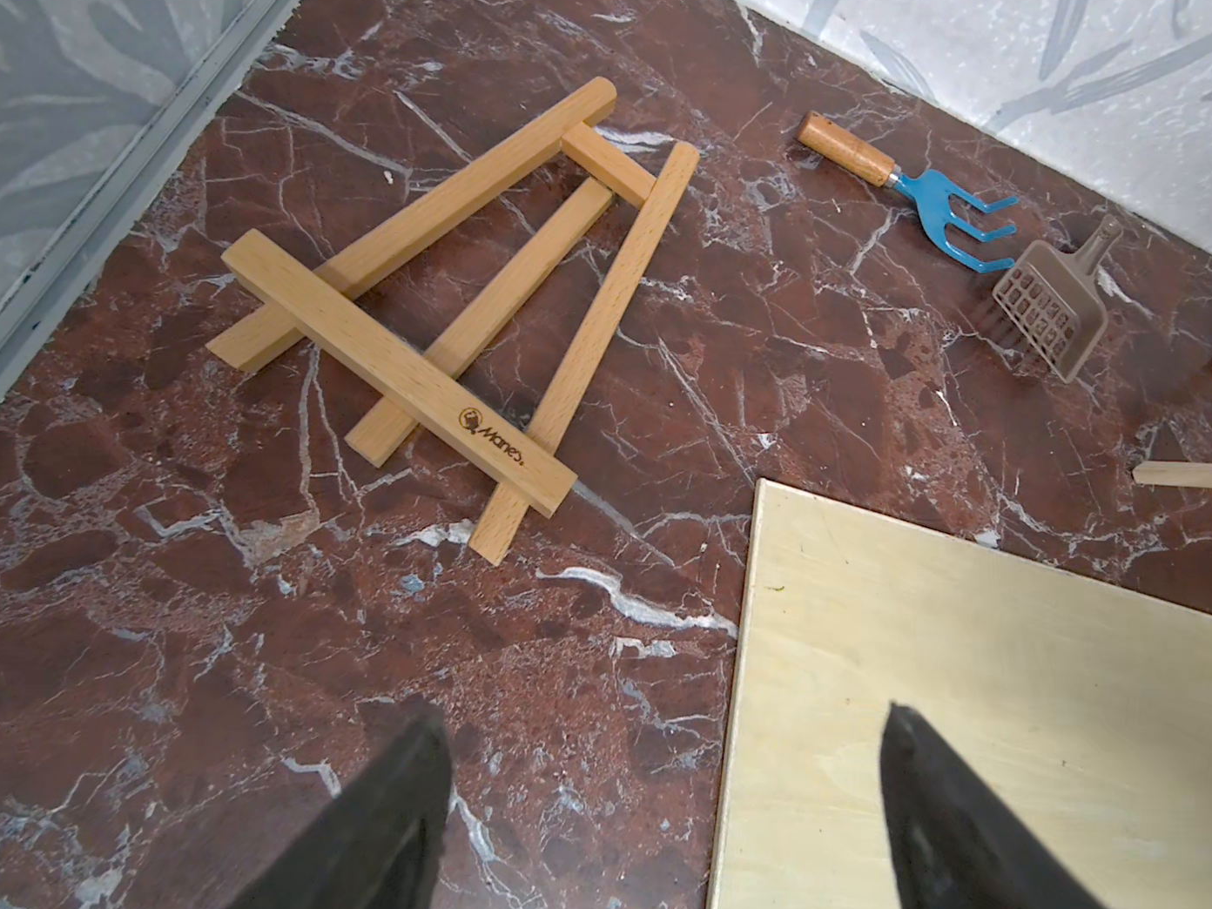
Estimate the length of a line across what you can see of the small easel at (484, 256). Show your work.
Physical span ≈ 26.4 cm
Edge pixels: (346, 438), (613, 87)
Span in pixels = √((613 − 346)² + (438 − 87)²) = 441 px
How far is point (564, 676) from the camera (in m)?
0.300
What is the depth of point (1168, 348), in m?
0.530
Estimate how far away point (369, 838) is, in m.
0.071
